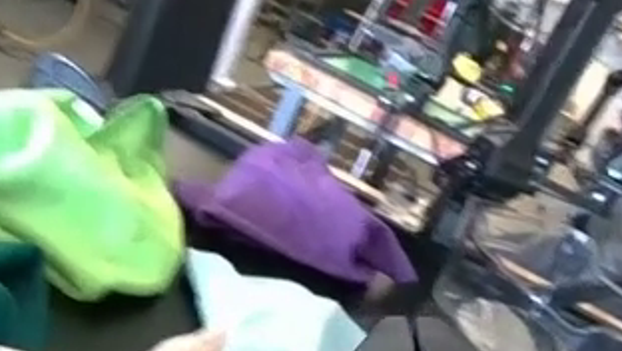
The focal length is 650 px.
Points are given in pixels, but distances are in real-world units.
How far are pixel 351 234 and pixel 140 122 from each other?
20.9 centimetres

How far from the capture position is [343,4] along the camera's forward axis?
4.641 meters

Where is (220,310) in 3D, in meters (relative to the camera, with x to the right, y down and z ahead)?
(-0.060, 0.090, 0.429)

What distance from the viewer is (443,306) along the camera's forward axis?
62.4 centimetres

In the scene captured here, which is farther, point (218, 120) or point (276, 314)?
point (218, 120)

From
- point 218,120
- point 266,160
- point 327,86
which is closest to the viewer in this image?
point 266,160

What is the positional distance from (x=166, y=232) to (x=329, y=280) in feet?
0.558

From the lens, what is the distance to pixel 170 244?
0.462 metres

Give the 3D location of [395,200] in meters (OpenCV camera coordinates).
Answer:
(0.117, 0.035, 0.879)

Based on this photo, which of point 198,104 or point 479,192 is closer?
point 479,192

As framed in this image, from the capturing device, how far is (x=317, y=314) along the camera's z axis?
404 millimetres

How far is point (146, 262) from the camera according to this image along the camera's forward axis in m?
0.430

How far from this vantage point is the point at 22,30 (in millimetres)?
4025

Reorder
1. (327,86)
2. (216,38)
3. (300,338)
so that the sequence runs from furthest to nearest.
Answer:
(216,38), (327,86), (300,338)

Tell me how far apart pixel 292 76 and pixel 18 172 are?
166.9cm

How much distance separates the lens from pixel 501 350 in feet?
1.835

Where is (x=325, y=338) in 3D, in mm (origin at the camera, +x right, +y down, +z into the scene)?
(9, 98, 383)

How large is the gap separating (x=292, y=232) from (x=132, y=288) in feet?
0.612

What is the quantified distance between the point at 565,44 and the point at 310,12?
4.175m

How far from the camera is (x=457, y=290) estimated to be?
645mm

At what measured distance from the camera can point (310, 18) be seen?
4723 mm

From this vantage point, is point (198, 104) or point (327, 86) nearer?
point (198, 104)

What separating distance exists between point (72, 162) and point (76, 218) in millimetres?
36
